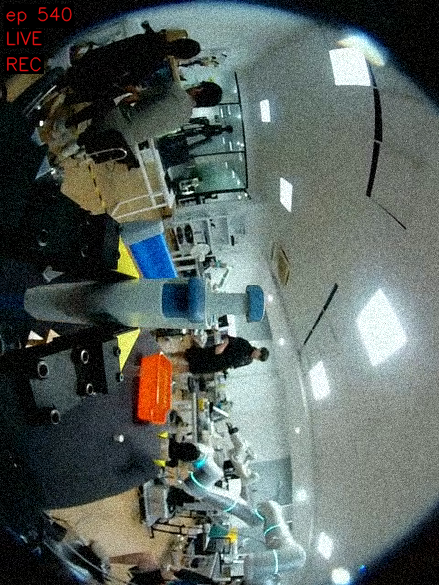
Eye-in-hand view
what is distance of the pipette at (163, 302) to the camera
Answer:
about 0.08 meters
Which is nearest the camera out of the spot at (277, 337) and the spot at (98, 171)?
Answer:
the spot at (98, 171)
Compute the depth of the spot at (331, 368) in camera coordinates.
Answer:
about 2.39 meters
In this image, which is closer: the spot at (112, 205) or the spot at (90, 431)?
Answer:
the spot at (90, 431)
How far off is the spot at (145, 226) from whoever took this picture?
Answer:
about 0.32 meters
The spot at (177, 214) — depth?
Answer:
about 4.62 meters
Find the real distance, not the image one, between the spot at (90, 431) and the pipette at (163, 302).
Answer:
about 0.51 meters
